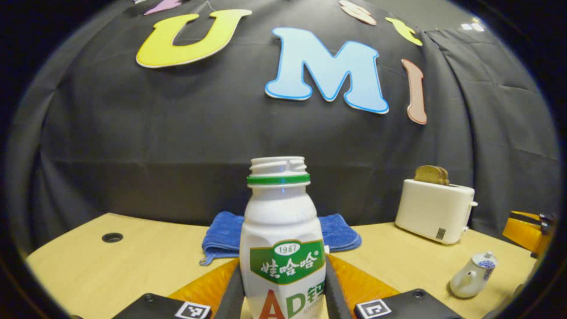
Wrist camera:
Which one is farther, camera-wise: the surface at [239, 191] or the blue cloth seen at [335, 230]?
Answer:
surface at [239, 191]
Estimate the camera's range to the surface at [210, 165]. (Unit: inches)
Answer:
17.8
How far is the surface at [233, 314] from where the picture was taken, in inches?
Answer:
2.5
For this image, is the surface at [207, 213] less than 7.4 inches away from the camera?
Answer:
no
From the camera's point of view, which is nearer: the surface at [374, 77] or the surface at [250, 225]?
Answer:
surface at [250, 225]
Depth reading at the surface at [250, 297], in inches?
Answer:
3.5
Roughly how far is the surface at [250, 297] from the blue cloth seen at [335, 230] in the actual scene, in inches?
Answer:
14.2
